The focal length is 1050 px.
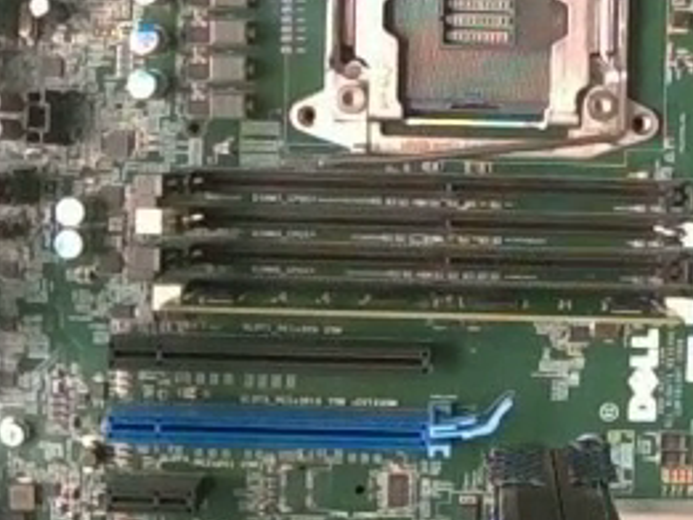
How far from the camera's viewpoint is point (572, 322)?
298 mm

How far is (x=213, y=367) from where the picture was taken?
31.1 cm

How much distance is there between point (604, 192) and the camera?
290mm

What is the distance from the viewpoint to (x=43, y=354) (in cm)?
31.9

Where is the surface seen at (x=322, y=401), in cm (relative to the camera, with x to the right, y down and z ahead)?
(-0.6, 4.0, 31.1)

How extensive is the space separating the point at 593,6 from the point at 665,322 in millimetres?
90

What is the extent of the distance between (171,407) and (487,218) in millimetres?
105

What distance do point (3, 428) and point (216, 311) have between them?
0.071m

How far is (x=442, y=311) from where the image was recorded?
0.302 metres

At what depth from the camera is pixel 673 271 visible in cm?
28.2

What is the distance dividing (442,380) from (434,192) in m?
0.055

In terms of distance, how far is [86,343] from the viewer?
1.041 feet

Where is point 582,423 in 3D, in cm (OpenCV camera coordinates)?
(6.8, 4.7, 30.3)

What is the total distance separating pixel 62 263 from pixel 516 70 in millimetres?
141

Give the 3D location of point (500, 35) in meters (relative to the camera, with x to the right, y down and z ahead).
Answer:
(0.043, -0.063, 0.287)

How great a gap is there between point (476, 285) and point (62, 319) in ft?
0.392

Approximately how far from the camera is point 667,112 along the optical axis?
28.7 centimetres

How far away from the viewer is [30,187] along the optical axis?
12.27 inches
